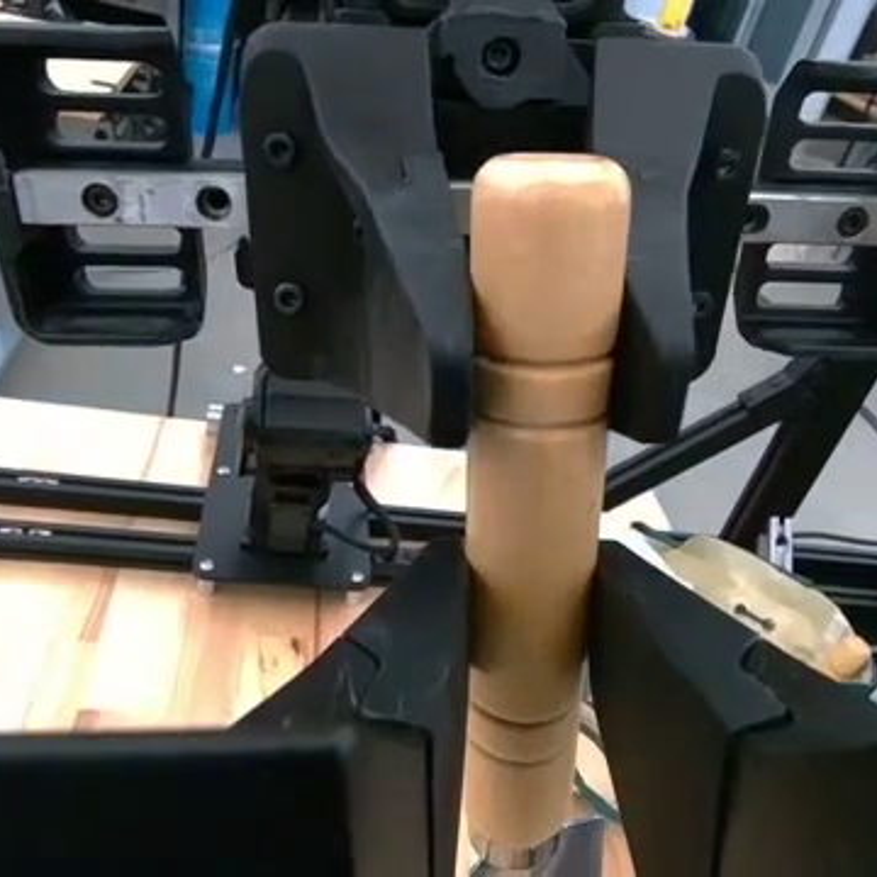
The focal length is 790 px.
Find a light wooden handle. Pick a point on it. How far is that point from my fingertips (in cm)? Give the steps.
Where the fingertips would meet: at (530, 583), depth ≈ 11.0 cm
Light wooden handle: at (551, 198), depth ≈ 7.9 cm
Forward = object depth - fingertip depth = 7.9 - 11.0 = -3.1 cm
Right of the fingertips ≈ -0.1 cm
Down from the fingertips ≈ -4.4 cm
Total distance = sqrt(forward^2 + right^2 + down^2) = sqrt((-3.1)^2 + (-0.1)^2 + (-4.4)^2) = 5.4 cm
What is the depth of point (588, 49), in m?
0.143
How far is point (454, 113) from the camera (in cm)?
14.1
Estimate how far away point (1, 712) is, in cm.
45.2
